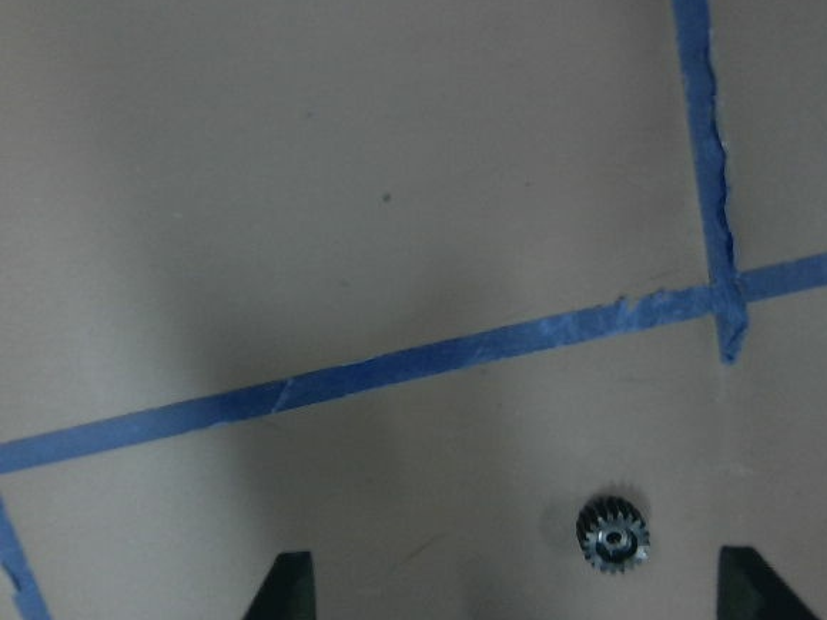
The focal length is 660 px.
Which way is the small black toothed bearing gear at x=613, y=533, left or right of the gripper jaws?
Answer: right
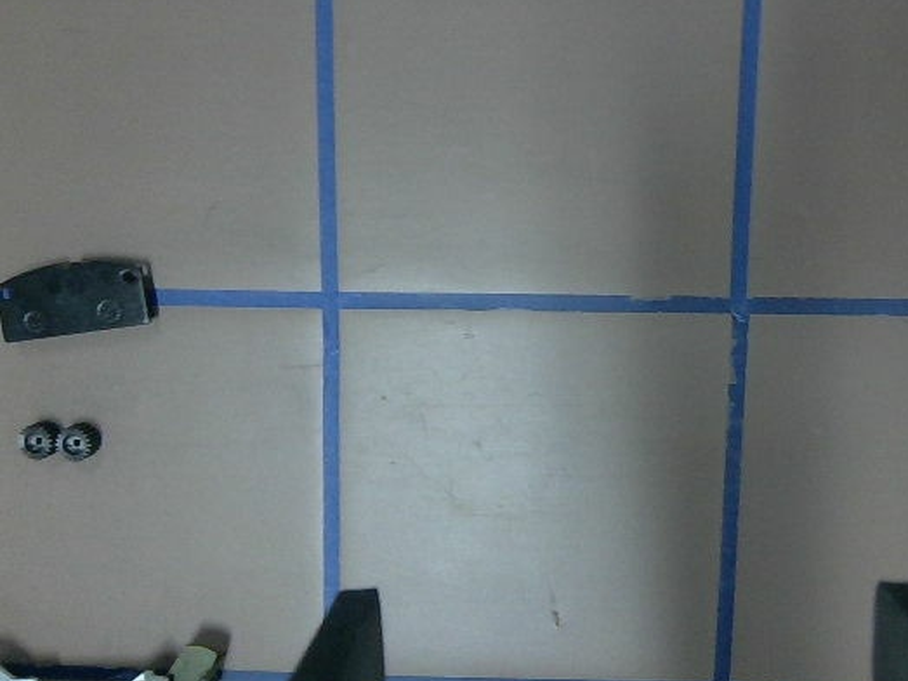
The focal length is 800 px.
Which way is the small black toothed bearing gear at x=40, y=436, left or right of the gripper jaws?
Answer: left
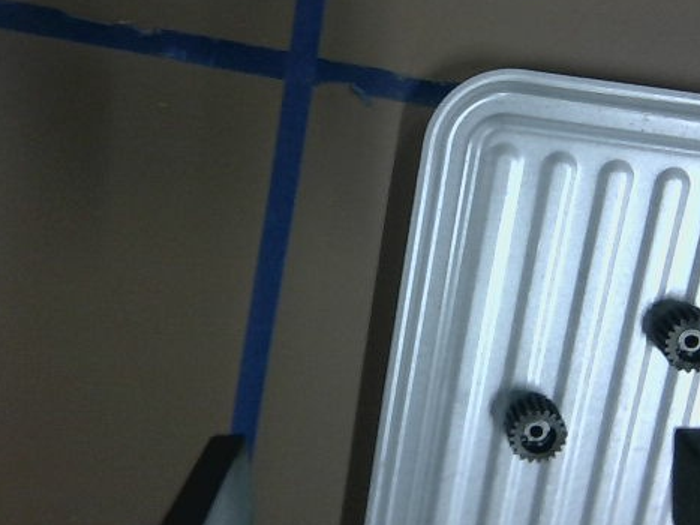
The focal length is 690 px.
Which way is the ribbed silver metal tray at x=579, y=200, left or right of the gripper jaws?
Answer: right
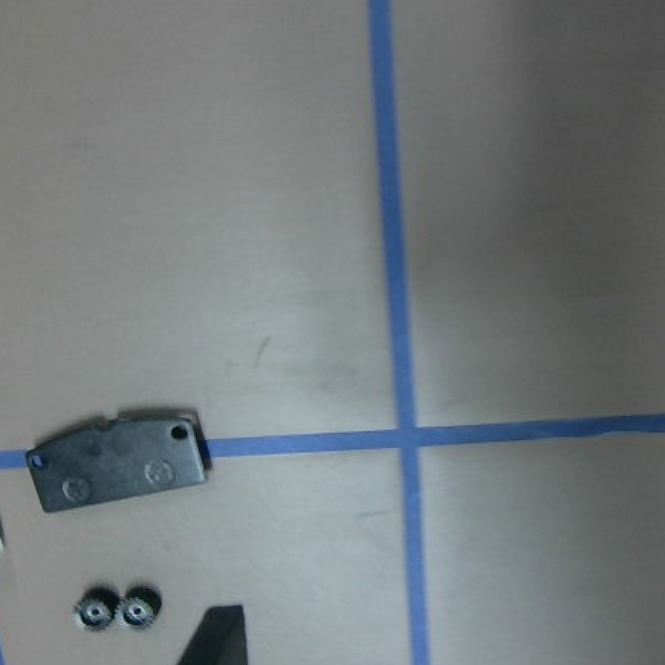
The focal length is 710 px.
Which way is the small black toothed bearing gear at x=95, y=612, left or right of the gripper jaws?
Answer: left
